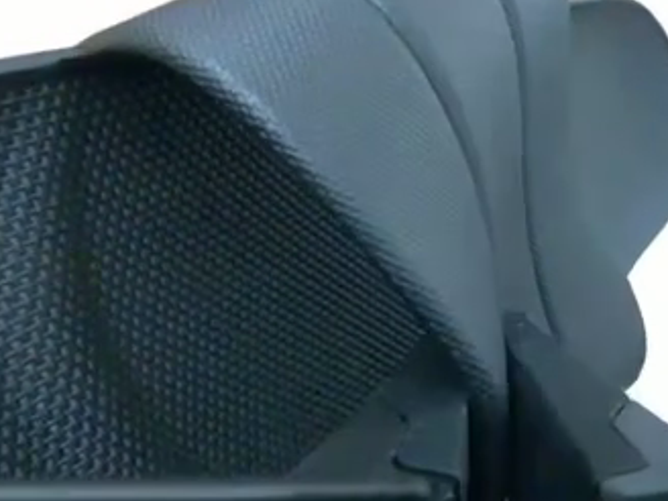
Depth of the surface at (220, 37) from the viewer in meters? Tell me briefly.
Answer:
Close to 0.085 m.
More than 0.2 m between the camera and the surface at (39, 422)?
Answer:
nope
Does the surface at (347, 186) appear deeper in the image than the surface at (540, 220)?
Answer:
nope
